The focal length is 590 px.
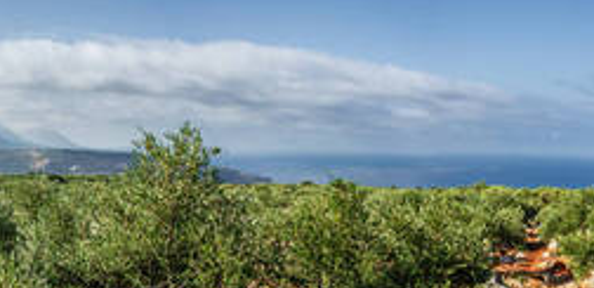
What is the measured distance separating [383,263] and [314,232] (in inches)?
93.9

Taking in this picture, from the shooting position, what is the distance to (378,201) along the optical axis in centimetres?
2082

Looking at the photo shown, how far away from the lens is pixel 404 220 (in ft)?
62.2

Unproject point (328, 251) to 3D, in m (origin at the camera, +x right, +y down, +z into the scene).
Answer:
(1.01, 3.40, 18.02)

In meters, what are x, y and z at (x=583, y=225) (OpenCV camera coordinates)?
(20.50, 5.95, 41.15)

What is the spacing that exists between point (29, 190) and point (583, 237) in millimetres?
34483

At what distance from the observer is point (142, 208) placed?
17809mm

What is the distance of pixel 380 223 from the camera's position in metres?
19.4

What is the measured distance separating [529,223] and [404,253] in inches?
1951

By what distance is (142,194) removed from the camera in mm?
18099

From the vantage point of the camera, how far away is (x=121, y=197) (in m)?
18.7

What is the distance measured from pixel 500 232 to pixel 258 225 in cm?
2778

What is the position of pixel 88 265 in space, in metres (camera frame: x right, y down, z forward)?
(-5.99, 3.57, 16.88)

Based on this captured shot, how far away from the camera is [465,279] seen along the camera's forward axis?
19.0 meters

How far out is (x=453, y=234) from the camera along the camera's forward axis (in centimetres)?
1869

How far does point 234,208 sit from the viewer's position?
1855cm
